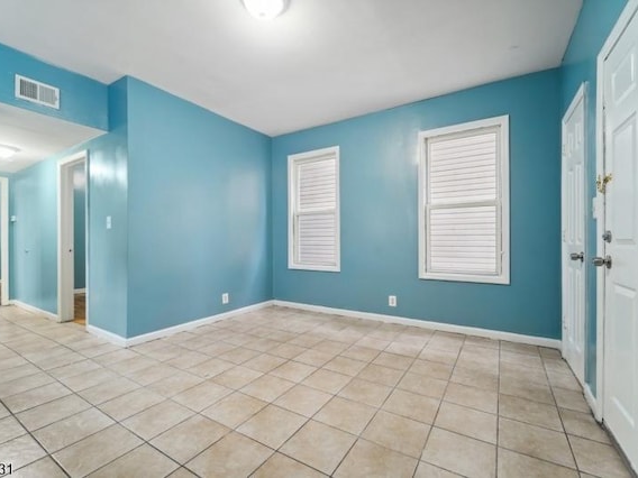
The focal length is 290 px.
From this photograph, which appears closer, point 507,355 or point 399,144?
point 507,355

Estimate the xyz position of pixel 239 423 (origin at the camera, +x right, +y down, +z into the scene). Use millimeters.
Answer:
(-481, 1119, 1766)

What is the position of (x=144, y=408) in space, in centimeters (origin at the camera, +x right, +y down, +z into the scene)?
(-115, 112, 191)

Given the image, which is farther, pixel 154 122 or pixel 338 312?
pixel 338 312

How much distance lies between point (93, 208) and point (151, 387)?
2385mm

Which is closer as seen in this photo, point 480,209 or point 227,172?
point 480,209

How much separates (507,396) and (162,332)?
3.33 meters

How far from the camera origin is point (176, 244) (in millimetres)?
3476

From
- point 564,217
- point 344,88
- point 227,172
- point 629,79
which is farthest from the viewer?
point 227,172

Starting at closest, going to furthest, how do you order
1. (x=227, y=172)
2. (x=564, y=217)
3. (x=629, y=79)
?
(x=629, y=79) → (x=564, y=217) → (x=227, y=172)

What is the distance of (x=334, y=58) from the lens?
2.80 meters

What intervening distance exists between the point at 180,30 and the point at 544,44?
310 cm

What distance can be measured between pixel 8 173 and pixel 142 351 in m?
4.78

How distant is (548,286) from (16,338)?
5809 millimetres

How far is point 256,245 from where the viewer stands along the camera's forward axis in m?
4.61

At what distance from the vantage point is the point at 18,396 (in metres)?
2.05

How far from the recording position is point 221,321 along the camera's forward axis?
3.93m

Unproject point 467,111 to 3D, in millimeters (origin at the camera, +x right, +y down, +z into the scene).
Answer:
(1694, -1454, 3388)

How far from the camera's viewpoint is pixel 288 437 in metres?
1.65

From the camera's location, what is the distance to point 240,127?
4.38 metres

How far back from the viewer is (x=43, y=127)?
3.05 metres

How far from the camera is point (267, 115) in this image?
407cm

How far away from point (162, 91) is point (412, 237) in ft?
11.2
